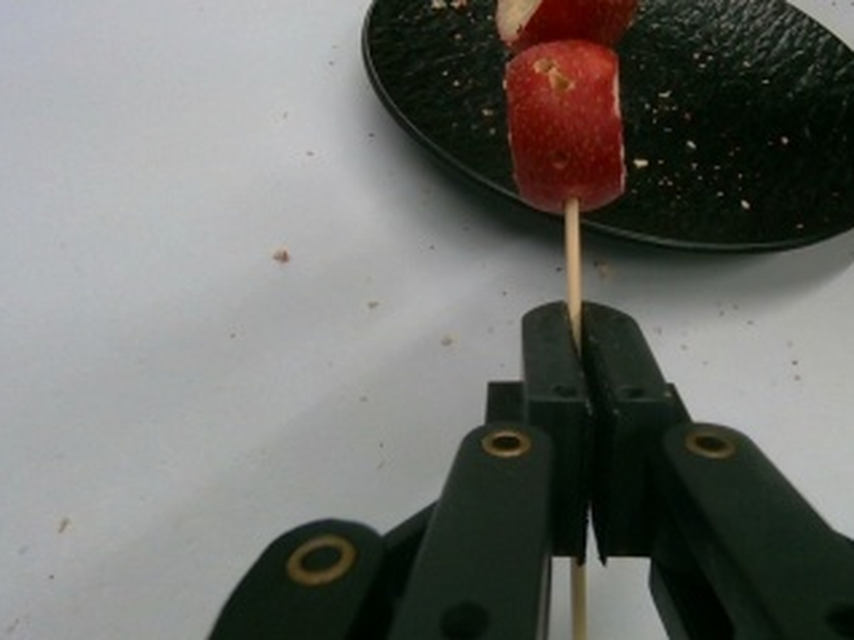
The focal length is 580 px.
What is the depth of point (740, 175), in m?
0.206
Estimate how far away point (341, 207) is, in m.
0.187
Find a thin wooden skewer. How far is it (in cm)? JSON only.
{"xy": [579, 603], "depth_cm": 8.9}
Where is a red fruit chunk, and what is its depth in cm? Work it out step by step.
Position in the image: (563, 100)
Endpoints: (559, 44), (570, 196)
Size in the image = √((570 − 559)² + (196 − 44)²) = 152 px
True size ≈ 2.5 cm
Distance = focal length × true size / size in the image = 580 × 2.5 / 152 = 9.5 cm
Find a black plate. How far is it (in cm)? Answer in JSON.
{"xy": [764, 137], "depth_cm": 22.4}
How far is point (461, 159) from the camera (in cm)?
17.4
